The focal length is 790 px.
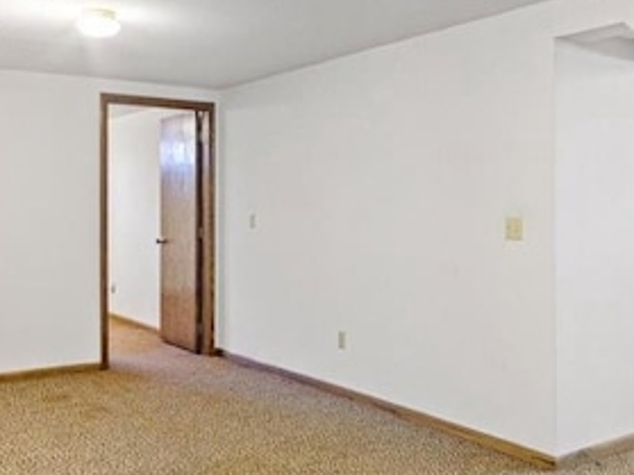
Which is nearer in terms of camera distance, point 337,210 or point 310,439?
point 310,439

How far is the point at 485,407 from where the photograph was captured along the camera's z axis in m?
4.01

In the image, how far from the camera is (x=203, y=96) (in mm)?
6433

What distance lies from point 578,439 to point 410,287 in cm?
128

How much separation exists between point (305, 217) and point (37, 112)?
2.03 meters

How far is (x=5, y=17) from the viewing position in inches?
161

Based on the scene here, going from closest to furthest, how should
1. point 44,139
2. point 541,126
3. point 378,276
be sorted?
point 541,126
point 378,276
point 44,139

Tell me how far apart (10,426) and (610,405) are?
323cm

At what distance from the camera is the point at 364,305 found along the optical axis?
16.1 ft

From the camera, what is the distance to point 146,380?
223 inches

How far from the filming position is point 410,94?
4.49 m

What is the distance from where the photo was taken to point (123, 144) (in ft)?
28.5

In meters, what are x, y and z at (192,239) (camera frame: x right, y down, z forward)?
(-1.02, 0.02, 6.71)

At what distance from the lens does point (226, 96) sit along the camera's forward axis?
6.42 metres

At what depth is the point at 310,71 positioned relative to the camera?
5395mm

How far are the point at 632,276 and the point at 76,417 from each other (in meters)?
3.21

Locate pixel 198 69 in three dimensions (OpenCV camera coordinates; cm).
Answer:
(-80, -115, 553)

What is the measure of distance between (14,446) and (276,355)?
205 centimetres

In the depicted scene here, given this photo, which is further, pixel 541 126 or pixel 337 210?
pixel 337 210

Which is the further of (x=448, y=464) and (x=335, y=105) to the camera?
(x=335, y=105)

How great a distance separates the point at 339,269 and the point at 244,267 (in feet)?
4.20

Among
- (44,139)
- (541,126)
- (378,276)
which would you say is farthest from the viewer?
(44,139)

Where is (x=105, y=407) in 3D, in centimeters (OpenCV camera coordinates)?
(-126, 102, 493)
